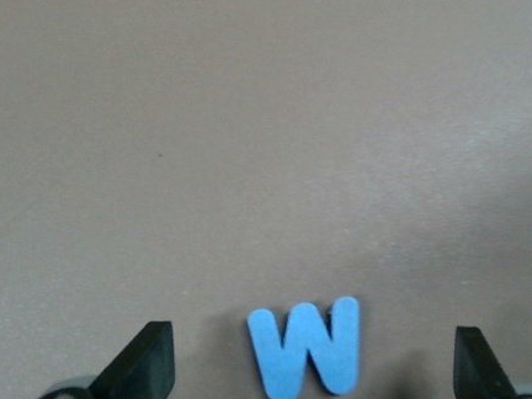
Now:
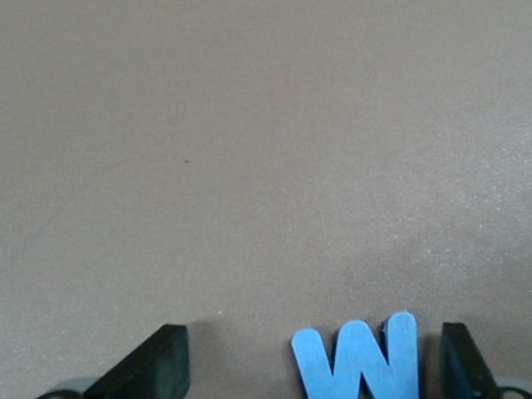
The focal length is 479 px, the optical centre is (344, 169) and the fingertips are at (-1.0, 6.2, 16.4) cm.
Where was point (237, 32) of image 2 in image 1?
[212, 36]
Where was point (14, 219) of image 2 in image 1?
out of view
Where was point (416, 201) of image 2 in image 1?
[367, 198]
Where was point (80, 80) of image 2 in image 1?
[64, 75]
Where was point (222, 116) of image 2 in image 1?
[194, 114]
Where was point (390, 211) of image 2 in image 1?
[343, 206]
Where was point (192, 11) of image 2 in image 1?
[172, 13]
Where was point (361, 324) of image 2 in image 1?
[310, 306]
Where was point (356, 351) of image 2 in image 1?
[304, 329]
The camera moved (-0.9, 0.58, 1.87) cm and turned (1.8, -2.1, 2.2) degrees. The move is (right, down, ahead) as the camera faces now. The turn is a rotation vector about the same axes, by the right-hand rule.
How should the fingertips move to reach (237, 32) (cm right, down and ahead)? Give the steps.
In image 1: (212, 36)
Lens distortion: small
Corrected for the turn = (212, 36) rotated by (-1.8, 2.1, -2.2) degrees = (227, 58)
Parallax in y = 58 - 32 = 26 px
Pixels from centre = 58 - 169 = -111 px
Depth = (focal length * move down - pixels from centre * move ahead) / parallax = (479 * 0.58 - (-111) * 1.87) / 26 = (277.82 - (-207.57)) / 26 = 485.39 / 26 = 18.7 cm
Right of the camera = (x - centre x) * depth / focal length = (237 - 344) * 18.7 / 479 = -4.2 cm
Down from the camera = (y - centre y) * depth / focal length = (32 - 169) * 18.7 / 479 = -5.3 cm
From the fingertips = (right, down, depth) - fingertips = (-4.2, -5.3, 18.7) - (-1.0, 6.2, 16.4) = (-3.2, -11.5, 2.3) cm
Is that point where the fingertips would close? no
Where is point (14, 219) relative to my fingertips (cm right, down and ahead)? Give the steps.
In image 1: out of view, so can't triangulate
Estimated depth ~ 15.5 cm
Right of the camera = (x - centre x) * depth / focal length = (14 - 344) * 15.5 / 479 = -10.7 cm
Down from the camera = (y - centre y) * depth / focal length = (219 - 169) * 15.5 / 479 = 1.6 cm
From the fingertips = (right, down, depth) - fingertips = (-10.7, 1.6, 15.5) - (-1.0, 6.2, 16.4) = (-9.7, -4.6, -0.9) cm
Is that point where the fingertips would close? no
